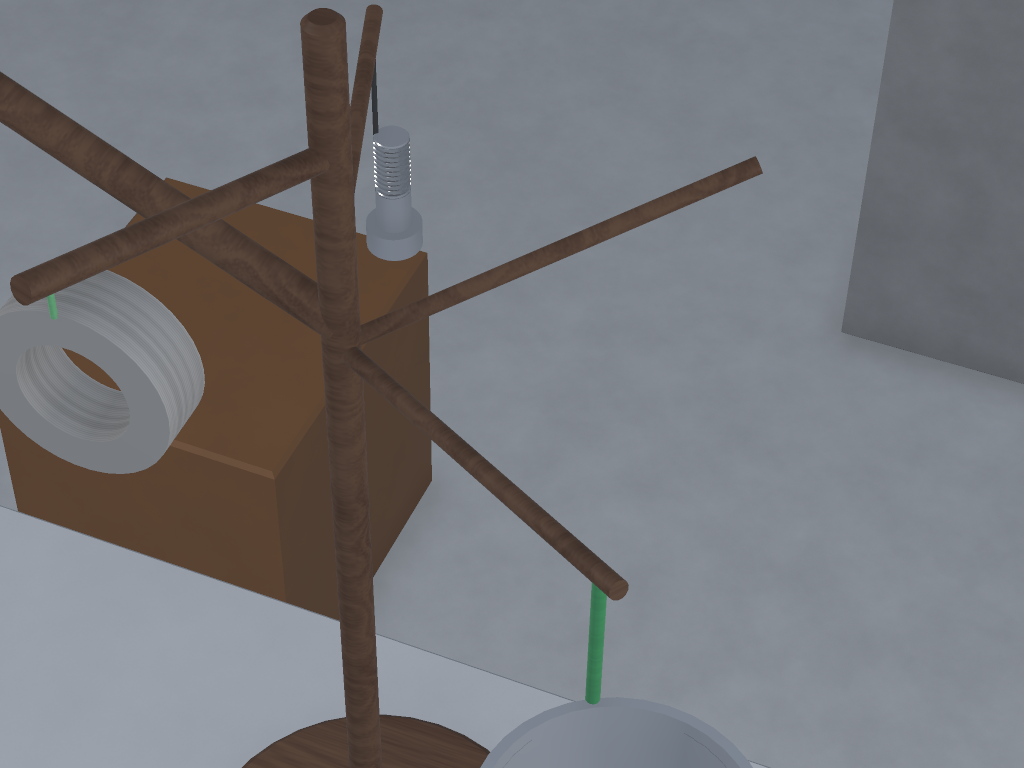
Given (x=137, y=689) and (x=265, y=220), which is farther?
(x=265, y=220)

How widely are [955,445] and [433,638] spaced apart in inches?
22.24

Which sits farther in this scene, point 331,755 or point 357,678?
point 331,755

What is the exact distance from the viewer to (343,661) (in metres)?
0.75

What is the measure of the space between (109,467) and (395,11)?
7.212 feet

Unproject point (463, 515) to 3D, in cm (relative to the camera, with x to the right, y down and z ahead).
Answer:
(-4.6, 12.5, 214.3)

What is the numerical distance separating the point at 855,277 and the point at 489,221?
1.371 feet

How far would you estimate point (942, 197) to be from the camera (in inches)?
85.00

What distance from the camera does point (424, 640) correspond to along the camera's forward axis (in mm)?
2035

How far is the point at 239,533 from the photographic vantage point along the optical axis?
183.8 centimetres

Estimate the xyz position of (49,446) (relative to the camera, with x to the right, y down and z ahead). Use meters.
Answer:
(-0.119, 0.016, 0.580)

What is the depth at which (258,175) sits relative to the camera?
58.1cm

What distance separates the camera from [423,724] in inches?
34.51

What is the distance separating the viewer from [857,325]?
2.31m

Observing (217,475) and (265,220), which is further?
(265,220)

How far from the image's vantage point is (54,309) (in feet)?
1.77

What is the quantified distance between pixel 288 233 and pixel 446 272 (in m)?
0.43
